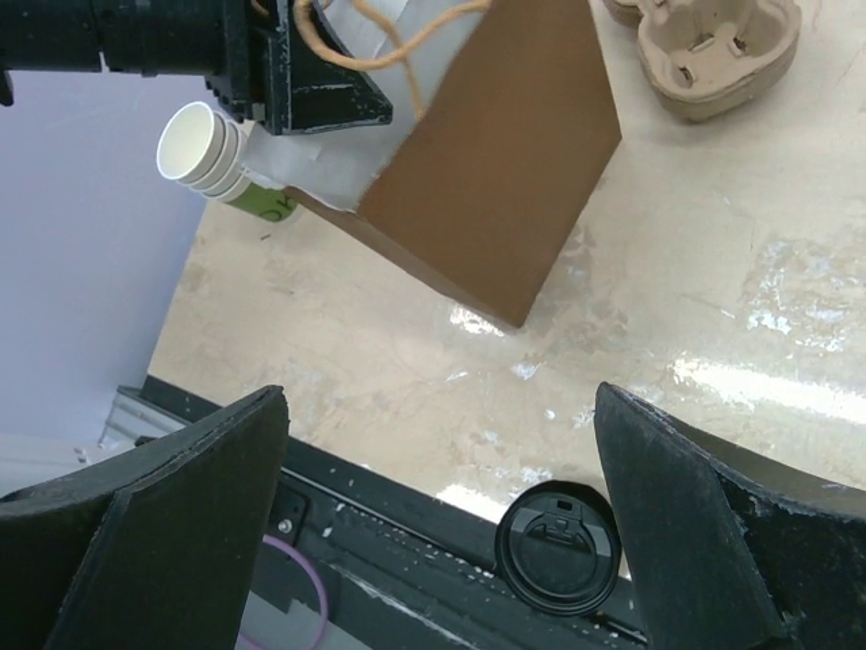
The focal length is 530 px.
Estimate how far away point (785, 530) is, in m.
0.07
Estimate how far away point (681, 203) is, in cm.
46.7
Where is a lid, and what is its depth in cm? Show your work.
Location: (558, 540)
Edges: (550, 612), (566, 482)
Apparent size = √((566 - 550)² + (612 - 482)²) = 131 px
Physical size ≈ 9.7 cm
Depth = focal length · physical size / apparent size = 530 · 9.7 / 131 = 39.2 cm
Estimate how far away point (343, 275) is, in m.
0.63
